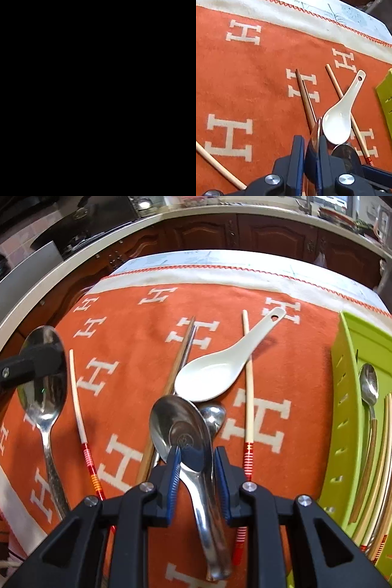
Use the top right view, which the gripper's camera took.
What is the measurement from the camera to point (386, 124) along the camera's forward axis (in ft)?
0.964

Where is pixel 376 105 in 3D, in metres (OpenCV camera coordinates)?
(0.135, 0.013, 0.306)

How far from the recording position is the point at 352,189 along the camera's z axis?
0.072 metres

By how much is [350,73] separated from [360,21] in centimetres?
23.4

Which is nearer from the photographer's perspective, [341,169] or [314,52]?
[341,169]

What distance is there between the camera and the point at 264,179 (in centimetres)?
8.2

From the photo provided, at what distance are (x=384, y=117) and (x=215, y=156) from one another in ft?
0.851

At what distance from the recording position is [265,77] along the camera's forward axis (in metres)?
0.235

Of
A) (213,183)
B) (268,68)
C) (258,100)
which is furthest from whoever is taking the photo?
(268,68)

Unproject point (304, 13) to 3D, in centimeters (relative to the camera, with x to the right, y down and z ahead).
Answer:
(1.8, -16.0, 35.0)

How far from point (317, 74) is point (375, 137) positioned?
125 mm

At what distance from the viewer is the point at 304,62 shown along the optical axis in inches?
11.03

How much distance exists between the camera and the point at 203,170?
153 millimetres

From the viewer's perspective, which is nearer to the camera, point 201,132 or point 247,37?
point 201,132

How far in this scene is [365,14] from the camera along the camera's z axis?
0.522m

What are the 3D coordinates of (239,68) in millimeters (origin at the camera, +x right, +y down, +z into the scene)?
(-65, -34, 224)

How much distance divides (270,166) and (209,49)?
15.0 cm

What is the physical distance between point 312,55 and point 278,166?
8.93 inches

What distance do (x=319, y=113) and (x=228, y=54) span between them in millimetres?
133

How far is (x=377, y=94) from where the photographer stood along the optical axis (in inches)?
12.76

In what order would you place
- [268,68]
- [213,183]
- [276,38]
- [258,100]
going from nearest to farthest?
[213,183]
[258,100]
[268,68]
[276,38]

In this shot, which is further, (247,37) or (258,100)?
(247,37)

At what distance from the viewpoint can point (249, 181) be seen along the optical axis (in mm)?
167
